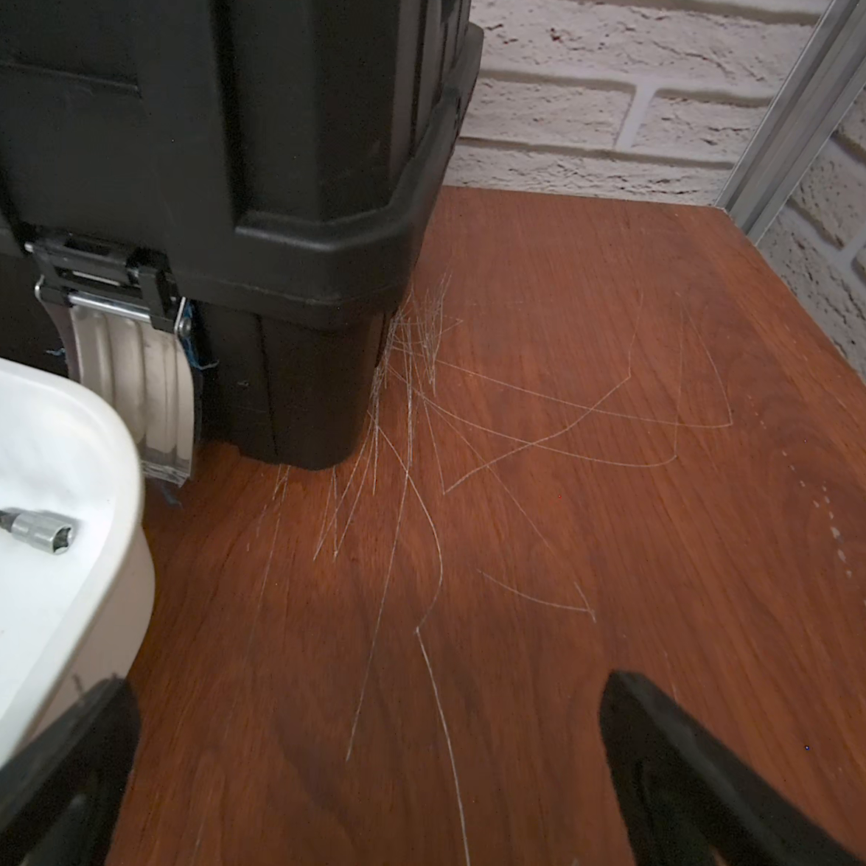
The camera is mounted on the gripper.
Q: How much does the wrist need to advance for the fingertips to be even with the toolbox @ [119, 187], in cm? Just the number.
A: 7.1
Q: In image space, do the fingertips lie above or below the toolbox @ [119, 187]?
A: below
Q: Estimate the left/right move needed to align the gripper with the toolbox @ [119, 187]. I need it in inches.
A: left by 2.5
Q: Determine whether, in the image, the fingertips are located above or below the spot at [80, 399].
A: below
